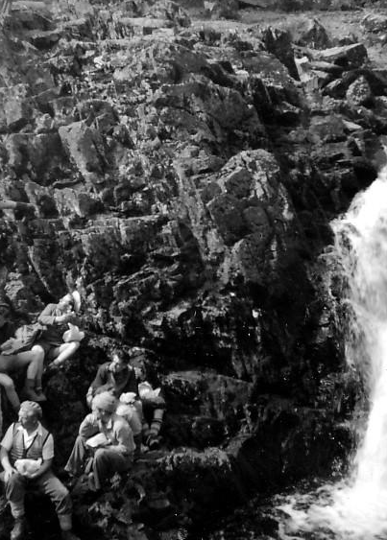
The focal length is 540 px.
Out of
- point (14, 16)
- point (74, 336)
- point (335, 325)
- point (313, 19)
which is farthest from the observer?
point (313, 19)

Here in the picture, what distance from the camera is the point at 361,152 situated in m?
11.8

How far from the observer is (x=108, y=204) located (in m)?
9.81

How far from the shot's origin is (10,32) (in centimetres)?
1195

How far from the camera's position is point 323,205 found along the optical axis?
10.9 metres

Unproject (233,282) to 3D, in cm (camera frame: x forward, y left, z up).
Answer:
(924, -69, -21)

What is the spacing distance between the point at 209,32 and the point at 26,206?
7912 millimetres

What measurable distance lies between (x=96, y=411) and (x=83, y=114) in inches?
235

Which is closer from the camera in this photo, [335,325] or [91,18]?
[335,325]

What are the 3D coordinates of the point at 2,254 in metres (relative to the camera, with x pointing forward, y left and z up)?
(9.27, 3.22, 0.27)

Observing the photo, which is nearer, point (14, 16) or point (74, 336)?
point (74, 336)

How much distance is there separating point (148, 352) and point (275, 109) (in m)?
6.87

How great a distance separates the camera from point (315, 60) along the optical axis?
602 inches

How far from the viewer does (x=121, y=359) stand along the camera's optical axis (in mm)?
8469

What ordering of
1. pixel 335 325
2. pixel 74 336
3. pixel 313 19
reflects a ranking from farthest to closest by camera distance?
pixel 313 19 → pixel 335 325 → pixel 74 336

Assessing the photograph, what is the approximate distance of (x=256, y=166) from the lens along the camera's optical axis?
984 centimetres

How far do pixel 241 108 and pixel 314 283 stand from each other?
4.23 meters

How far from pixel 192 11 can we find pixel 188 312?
14228 millimetres

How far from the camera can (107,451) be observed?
7.10 metres

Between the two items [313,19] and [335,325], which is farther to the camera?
[313,19]

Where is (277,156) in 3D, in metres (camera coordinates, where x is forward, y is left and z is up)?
(11.12, -1.76, 2.39)

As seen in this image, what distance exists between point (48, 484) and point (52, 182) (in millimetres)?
5445

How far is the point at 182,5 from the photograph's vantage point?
19.6 metres
